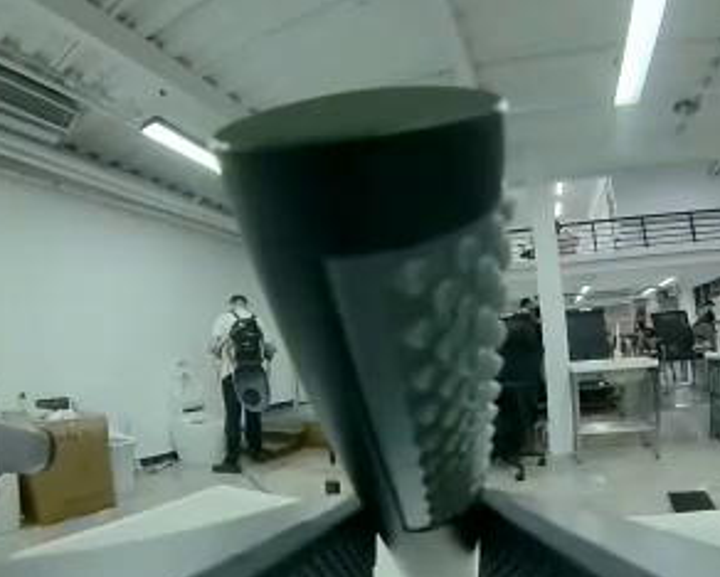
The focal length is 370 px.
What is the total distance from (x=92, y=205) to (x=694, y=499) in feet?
15.748

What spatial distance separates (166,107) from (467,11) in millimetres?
2303

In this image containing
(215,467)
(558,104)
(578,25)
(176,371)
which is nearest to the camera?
(578,25)

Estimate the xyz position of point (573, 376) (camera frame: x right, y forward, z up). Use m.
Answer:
(1.780, 2.757, -0.737)

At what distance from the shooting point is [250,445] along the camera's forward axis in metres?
3.559

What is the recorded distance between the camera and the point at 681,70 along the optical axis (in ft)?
6.378

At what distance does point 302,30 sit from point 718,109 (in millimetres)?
3486

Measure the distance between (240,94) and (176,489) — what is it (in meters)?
3.133

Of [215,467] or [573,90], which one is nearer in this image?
[573,90]

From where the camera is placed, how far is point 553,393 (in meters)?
2.869

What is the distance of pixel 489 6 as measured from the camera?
1818mm

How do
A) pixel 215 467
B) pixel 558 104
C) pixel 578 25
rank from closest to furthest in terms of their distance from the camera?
pixel 578 25 → pixel 558 104 → pixel 215 467

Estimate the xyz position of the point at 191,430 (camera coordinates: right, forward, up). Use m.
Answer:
(-1.726, 3.536, -1.387)

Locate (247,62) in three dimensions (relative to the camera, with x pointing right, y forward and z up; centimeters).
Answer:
(-79.9, 236.0, 152.5)

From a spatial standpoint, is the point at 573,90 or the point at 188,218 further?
the point at 188,218

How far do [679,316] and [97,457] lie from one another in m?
5.908

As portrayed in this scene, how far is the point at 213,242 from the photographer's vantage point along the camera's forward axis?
4585mm

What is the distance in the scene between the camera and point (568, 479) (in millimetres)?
2207

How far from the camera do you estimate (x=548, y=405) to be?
2.870 metres

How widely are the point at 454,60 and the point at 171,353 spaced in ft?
12.400

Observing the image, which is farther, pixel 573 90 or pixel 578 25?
pixel 573 90

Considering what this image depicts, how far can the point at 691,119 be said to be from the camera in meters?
2.463

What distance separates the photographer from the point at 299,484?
111.09 inches
